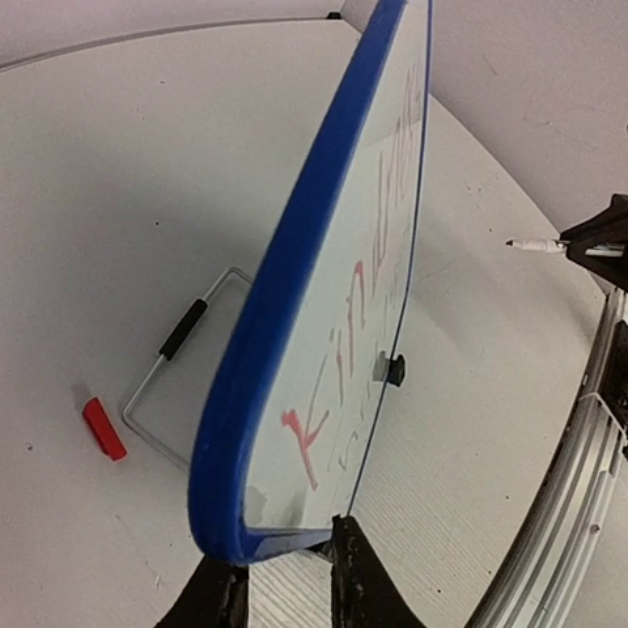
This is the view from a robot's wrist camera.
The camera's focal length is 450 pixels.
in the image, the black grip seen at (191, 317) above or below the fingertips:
above
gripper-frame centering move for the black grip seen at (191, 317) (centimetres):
7.8 to the left; 5.9 down
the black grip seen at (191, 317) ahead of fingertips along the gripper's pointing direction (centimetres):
22.6
